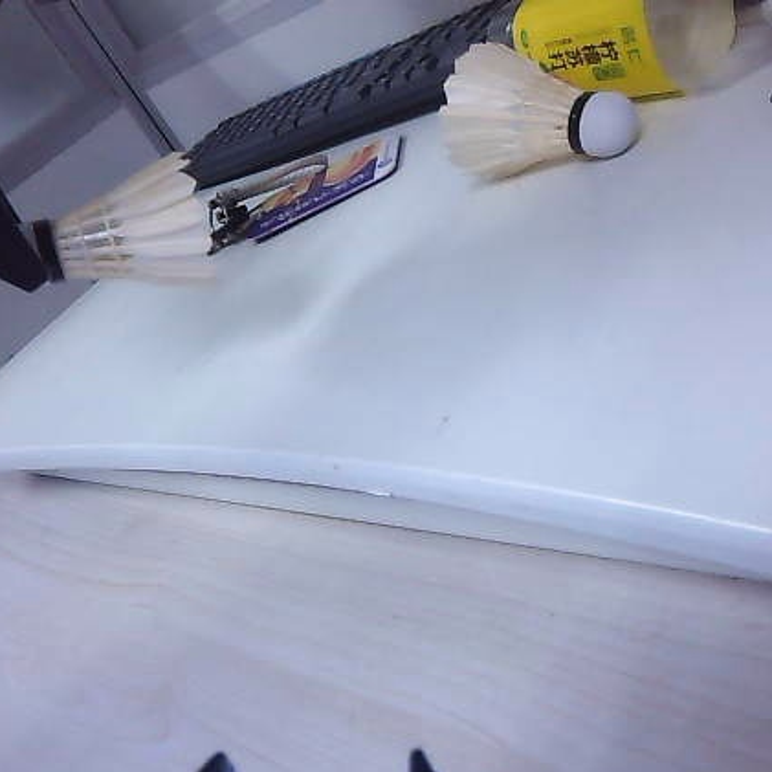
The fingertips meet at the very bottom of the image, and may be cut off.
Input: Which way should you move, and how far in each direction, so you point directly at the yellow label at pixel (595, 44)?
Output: Roughly 8.9cm right and 3.4cm up.
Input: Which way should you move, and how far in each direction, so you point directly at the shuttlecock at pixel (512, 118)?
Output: Roughly 5.2cm right and 0.7cm up.
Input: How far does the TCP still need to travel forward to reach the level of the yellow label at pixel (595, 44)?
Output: The yellow label at pixel (595, 44): 36.2cm.
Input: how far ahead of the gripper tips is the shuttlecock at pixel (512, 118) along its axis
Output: The shuttlecock at pixel (512, 118): 34.0cm.
